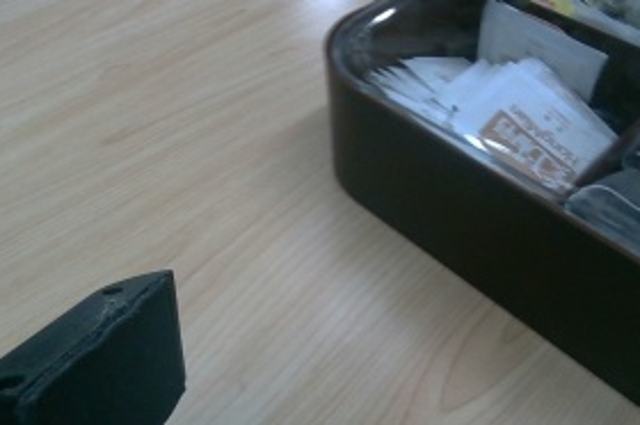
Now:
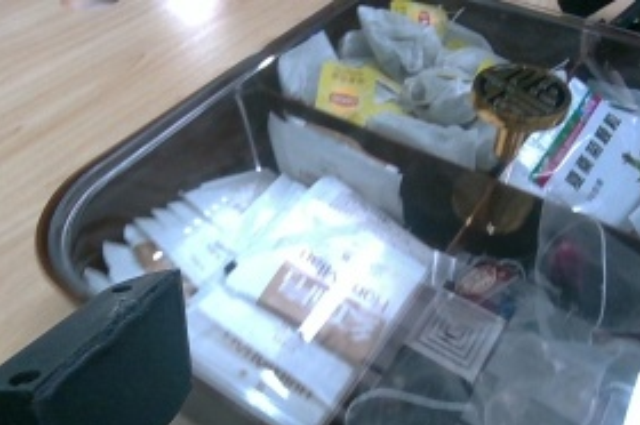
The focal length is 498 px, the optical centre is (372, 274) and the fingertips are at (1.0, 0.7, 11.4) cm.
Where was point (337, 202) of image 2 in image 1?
[540, 76]
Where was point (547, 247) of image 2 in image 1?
out of view
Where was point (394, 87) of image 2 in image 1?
out of view
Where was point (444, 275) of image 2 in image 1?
[632, 140]
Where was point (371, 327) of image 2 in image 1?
[564, 174]
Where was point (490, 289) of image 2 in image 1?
out of view
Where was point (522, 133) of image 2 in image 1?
out of view
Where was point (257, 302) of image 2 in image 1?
[478, 136]
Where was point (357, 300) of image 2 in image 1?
[554, 152]
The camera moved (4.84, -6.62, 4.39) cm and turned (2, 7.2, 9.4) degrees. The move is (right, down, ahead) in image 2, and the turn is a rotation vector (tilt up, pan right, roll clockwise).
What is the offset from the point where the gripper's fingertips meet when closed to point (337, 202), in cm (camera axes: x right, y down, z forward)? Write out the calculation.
Match in image 1: (540, 76)
Lens distortion: small
Corrected for the turn = (540, 76) rotated by (-2, -7.2, -9.4) degrees = (440, 83)
Disparity in y = 83 − 202 = -119 px
Pixels from centre = 83 − 274 = -191 px
Depth = (focal length × move down − pixels from centre × move ahead) / disparity = (498 × (-6.62) − (-191) × 4.39) / (-119) = (-3296.76 − (-838.49)) / (-119) = -2458.27 / (-119) = 20.7 cm
Right of the camera = (x − centre x) × depth / focal length = (337 − 372) × 20.7 / 498 = -1.5 cm
Down from the camera = (y − centre y) × depth / focal length = (202 − 274) × 20.7 / 498 = -3.0 cm
From the fingertips = (right, down, depth) − fingertips = (-1.5, -3.0, 20.7) − (1.0, 0.7, 11.4) = (-2.5, -3.7, 9.3) cm
Between the fingers? no
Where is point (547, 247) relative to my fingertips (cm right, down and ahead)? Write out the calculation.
Match in image 1: out of view, so can't triangulate
Estimated depth ≈ 17.7 cm
Right of the camera = (x − centre x) × depth / focal length = (547 − 372) × 17.7 / 498 = 6.2 cm
Down from the camera = (y − centre y) × depth / focal length = (247 − 274) × 17.7 / 498 = -1.0 cm
From the fingertips = (right, down, depth) − fingertips = (6.2, -1.0, 17.7) − (1.0, 0.7, 11.4) = (5.2, -1.7, 6.3) cm
Between the fingers? no
